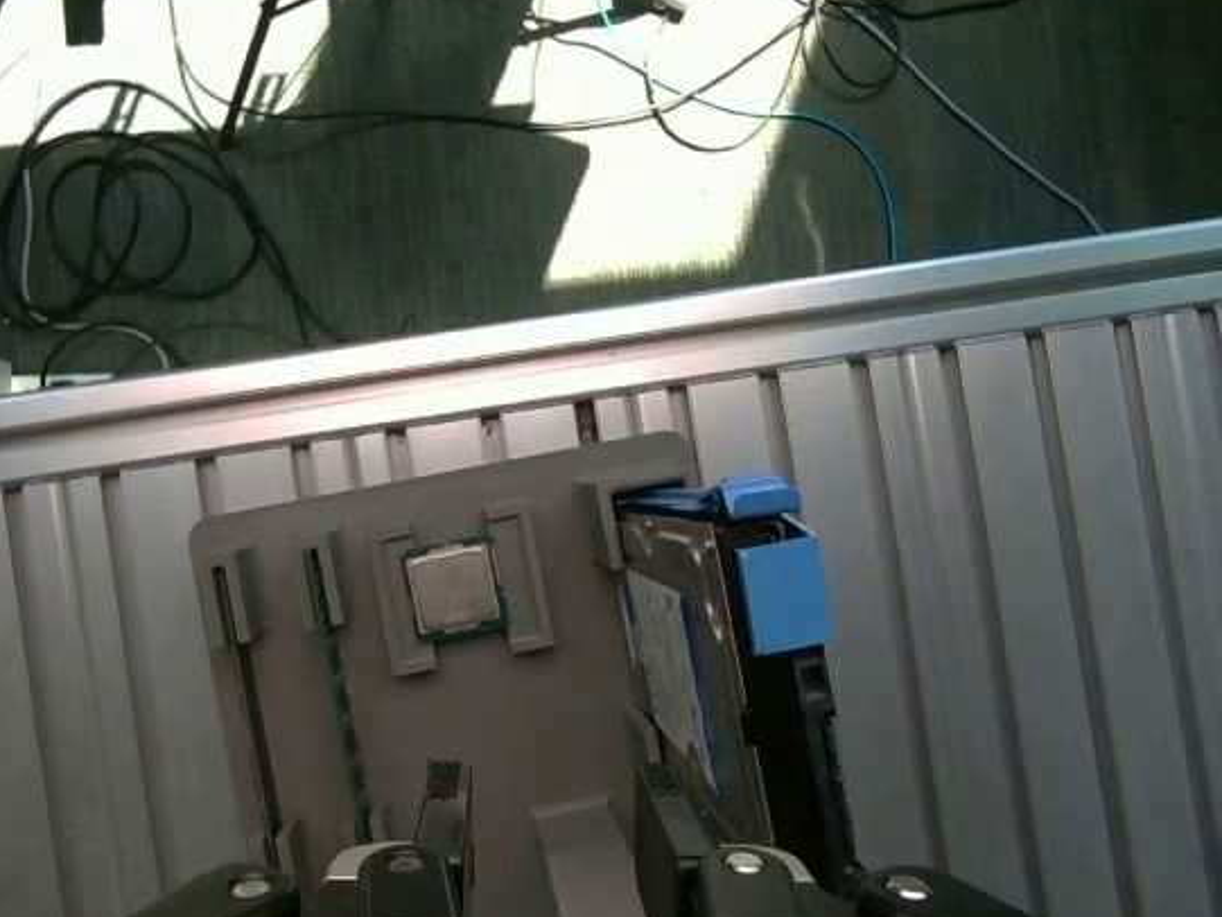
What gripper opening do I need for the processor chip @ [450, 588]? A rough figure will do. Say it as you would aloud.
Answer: Three centimetres.
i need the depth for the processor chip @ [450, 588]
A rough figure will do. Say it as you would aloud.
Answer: Thirty-five centimetres.
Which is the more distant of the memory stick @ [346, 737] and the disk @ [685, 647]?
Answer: The memory stick.
